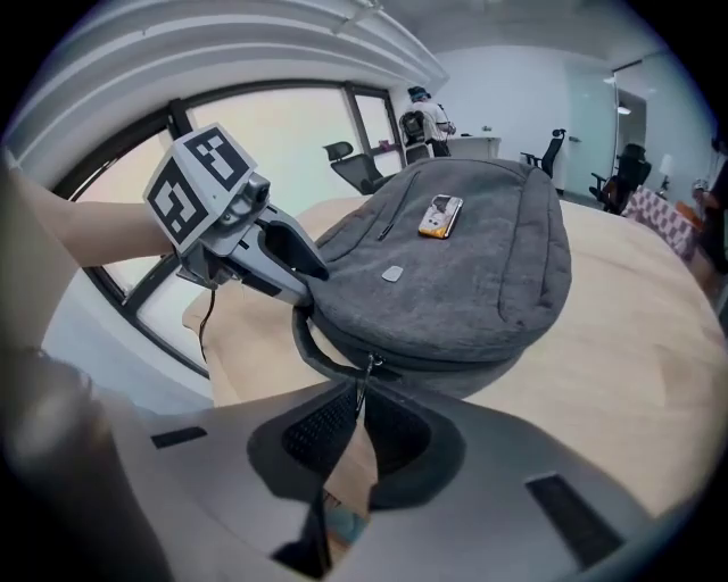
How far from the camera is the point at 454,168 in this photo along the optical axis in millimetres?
224

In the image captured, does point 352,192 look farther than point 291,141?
Yes

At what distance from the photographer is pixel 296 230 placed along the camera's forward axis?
0.19 meters

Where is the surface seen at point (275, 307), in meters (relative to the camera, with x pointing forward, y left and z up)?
(0.274, 0.151, -0.022)

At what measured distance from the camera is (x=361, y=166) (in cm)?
137.9

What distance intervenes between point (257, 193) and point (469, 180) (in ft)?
0.92

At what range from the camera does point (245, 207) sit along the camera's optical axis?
132 mm

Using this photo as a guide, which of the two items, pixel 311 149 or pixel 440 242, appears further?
pixel 311 149

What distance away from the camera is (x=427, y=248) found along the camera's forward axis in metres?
0.20

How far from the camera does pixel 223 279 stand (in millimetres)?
158

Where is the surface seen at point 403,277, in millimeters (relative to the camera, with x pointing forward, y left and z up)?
(175, -41, 17)

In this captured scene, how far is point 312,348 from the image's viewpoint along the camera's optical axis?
0.18m

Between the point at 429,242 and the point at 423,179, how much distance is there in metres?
0.14

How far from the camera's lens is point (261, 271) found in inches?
5.54

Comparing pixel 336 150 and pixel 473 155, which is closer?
pixel 336 150

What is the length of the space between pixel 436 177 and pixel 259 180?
258 mm

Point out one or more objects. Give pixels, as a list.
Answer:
- zip (375, 362)

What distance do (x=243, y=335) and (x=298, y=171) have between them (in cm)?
144.2
